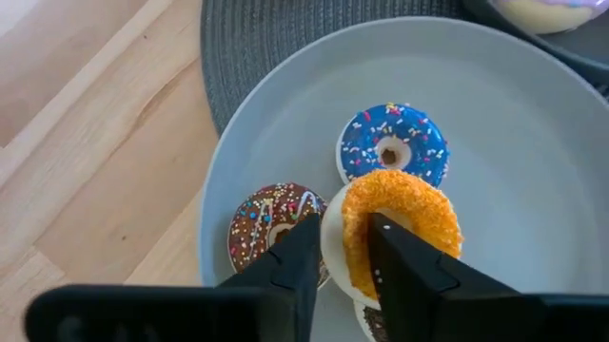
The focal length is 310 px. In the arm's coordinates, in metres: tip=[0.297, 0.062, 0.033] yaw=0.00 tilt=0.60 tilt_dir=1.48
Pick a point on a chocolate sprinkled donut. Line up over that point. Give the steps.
Chocolate sprinkled donut: at (266, 223)
Going straight down, the gripper lands at: (335, 228)
Offset right in the image ≈ -0.025 m
Offset up in the image ≈ 0.003 m
Image right, in the arm's axes = (cos(yaw), sin(yaw)) = (cos(0.00), sin(0.00)) = (1.000, 0.000)
Image up, in the arm's axes = (-sin(yaw), cos(yaw)) = (0.000, 1.000)
Move = offset right · image right + offset up · image up = -0.025 · (1.000, 0.000) + 0.003 · (0.000, 1.000) = (-0.025, 0.003) m
Target = tip + move = (0.297, 0.062) + (-0.025, 0.003) = (0.272, 0.065) m
Distance to move = √((-0.025)² + 0.003²) = 0.025 m
Lined up before moving (within 0.02 m)? 0.025 ≥ 0.02, so no
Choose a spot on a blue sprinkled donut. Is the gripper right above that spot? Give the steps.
Blue sprinkled donut: at (392, 142)
Going straight down, the gripper lands at: (335, 228)
Offset right in the image ≈ 0.028 m
Offset up in the image ≈ 0.037 m
Image right, in the arm's axes = (cos(yaw), sin(yaw)) = (cos(0.00), sin(0.00)) = (1.000, 0.000)
Image up, in the arm's axes = (-sin(yaw), cos(yaw)) = (0.000, 1.000)
Move = offset right · image right + offset up · image up = 0.028 · (1.000, 0.000) + 0.037 · (0.000, 1.000) = (0.028, 0.037) m
Target = tip + move = (0.297, 0.062) + (0.028, 0.037) = (0.325, 0.099) m
Distance to move = √(0.028² + 0.037²) = 0.046 m
Lined up (within 0.02 m)? 0.046 ≥ 0.02, so no
